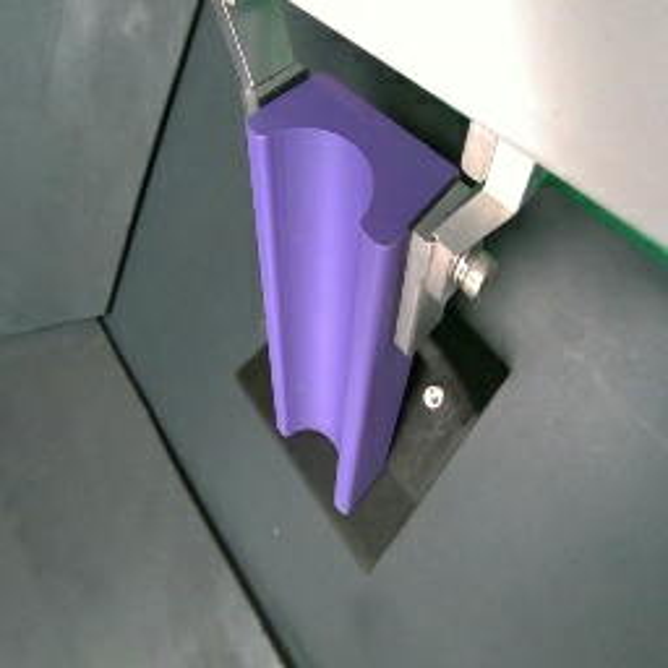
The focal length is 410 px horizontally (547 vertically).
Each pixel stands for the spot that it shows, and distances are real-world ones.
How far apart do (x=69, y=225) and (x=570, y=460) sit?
0.396 m

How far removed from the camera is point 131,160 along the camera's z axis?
1.099 feet

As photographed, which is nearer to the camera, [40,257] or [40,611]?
[40,611]

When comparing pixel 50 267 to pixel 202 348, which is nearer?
pixel 202 348

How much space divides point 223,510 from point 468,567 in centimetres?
19.4

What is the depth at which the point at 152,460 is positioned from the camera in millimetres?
350

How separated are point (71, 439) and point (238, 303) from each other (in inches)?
7.51

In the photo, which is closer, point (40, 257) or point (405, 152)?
point (405, 152)

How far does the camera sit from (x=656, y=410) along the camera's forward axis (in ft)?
0.573

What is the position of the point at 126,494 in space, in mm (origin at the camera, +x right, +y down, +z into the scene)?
(-168, 101, 340)

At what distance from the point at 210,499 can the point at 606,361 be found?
0.288 metres

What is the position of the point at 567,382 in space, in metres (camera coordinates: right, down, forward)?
(0.115, 0.017, 0.192)

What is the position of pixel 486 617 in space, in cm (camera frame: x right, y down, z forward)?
(8.8, 11.7, 22.1)

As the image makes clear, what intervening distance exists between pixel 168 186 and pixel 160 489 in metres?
0.190

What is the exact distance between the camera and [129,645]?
30.0 centimetres

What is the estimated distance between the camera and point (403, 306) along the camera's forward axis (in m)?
0.128

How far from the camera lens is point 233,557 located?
0.327m

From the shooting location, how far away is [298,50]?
0.258 meters

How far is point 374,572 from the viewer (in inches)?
10.13

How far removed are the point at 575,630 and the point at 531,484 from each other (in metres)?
0.056

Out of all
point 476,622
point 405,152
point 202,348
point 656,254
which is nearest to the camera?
point 405,152

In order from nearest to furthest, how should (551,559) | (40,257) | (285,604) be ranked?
1. (551,559)
2. (285,604)
3. (40,257)

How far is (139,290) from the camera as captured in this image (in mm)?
368
